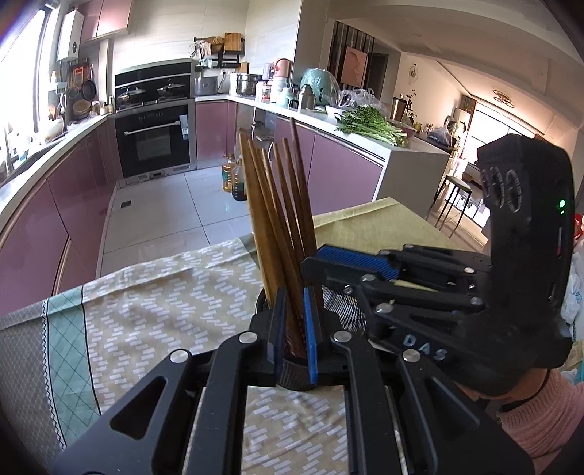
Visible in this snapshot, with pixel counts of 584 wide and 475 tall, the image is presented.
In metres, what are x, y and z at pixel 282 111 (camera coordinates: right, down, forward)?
(-0.067, -0.715, 1.150)

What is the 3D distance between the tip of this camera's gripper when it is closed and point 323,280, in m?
0.024

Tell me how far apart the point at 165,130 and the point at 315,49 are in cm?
156.2

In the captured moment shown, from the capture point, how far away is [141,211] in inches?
61.21

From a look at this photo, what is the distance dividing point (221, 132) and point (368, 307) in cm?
242.7

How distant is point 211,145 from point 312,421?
2.449 m

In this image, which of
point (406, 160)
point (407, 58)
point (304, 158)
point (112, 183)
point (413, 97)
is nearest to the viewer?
point (406, 160)

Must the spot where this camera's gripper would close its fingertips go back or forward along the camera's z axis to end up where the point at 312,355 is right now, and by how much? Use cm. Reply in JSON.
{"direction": "back", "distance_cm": 5.6}

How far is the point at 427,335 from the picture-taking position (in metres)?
0.073

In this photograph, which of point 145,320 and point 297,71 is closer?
point 145,320

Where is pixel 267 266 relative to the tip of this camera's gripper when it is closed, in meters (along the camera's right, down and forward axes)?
(-0.019, -0.013, 0.034)

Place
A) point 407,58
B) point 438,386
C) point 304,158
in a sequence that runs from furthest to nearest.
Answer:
point 407,58
point 304,158
point 438,386

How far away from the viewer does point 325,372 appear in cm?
6.6

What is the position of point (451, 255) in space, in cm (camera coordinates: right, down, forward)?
(11.9, 1.4, 14.1)

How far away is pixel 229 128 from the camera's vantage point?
207.8 centimetres

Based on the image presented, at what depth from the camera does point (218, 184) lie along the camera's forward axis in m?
2.007

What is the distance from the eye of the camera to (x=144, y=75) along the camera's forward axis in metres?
1.490

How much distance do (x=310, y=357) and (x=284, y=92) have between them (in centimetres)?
160.2

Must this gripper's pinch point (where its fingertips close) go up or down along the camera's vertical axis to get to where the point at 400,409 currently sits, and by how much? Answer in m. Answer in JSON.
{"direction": "down", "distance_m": 0.022}

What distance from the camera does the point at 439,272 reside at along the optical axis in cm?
12.6

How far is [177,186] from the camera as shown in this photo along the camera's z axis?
190.4 centimetres

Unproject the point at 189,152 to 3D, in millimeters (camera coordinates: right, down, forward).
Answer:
(-1095, -868, 2046)

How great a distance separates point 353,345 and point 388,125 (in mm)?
902

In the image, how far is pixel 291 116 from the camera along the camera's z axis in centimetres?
108.7

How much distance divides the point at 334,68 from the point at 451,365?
3817 millimetres

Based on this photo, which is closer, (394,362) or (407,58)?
(394,362)
